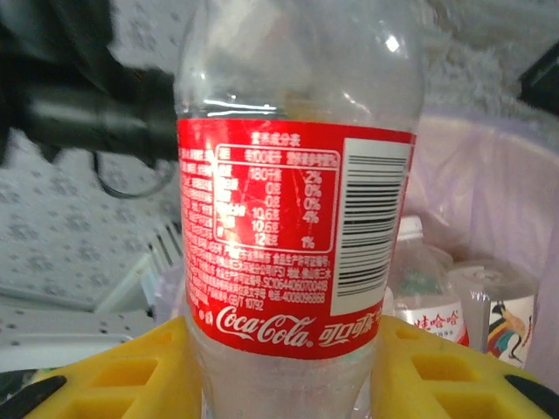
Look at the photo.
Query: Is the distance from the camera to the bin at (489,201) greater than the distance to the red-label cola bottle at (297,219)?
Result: yes
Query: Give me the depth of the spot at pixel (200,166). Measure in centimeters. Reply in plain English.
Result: Maybe 6.2 centimeters.
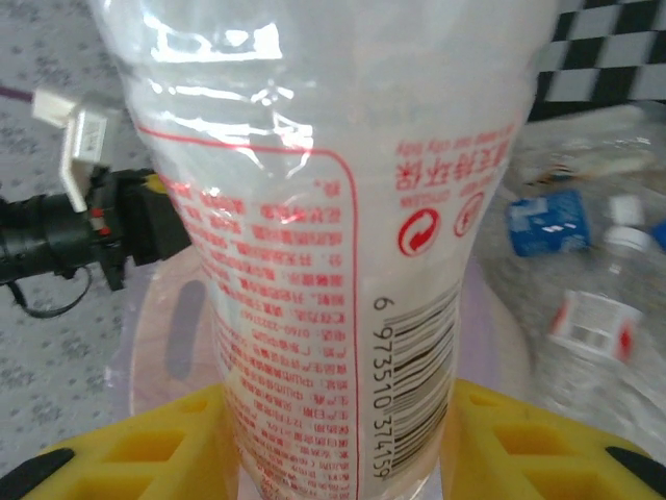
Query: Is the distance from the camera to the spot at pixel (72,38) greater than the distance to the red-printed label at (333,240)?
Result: yes
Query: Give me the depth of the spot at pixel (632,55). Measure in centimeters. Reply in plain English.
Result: Maybe 41.9 centimeters.
